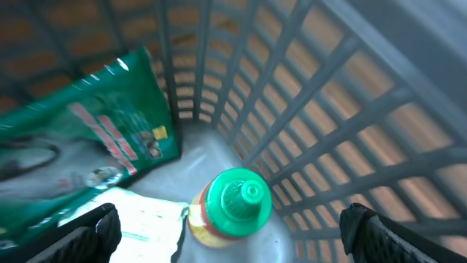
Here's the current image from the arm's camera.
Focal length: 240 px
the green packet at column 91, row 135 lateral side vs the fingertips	left
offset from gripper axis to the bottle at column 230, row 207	left: 1 millimeter, then down: 22 millimeters
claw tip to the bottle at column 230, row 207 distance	35 millimeters
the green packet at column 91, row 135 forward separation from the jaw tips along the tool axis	106 millimeters
